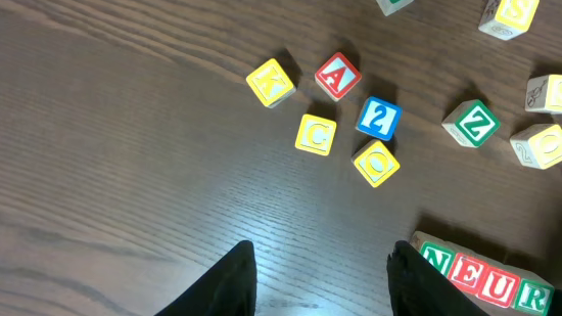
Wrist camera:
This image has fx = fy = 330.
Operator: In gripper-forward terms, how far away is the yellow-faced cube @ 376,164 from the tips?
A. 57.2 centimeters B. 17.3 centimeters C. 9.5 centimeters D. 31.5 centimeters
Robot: B
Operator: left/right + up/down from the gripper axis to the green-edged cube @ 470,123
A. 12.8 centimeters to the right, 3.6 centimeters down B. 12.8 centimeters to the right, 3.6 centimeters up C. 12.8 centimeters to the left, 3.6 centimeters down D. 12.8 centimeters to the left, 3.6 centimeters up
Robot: A
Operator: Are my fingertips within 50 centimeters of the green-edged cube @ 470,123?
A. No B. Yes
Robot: B
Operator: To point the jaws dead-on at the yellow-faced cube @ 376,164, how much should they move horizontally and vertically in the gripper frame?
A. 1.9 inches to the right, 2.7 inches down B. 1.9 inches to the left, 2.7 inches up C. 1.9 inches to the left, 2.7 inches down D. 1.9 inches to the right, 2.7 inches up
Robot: A
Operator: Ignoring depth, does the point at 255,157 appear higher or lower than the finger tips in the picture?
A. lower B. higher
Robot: B
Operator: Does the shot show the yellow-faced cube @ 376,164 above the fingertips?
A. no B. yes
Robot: B
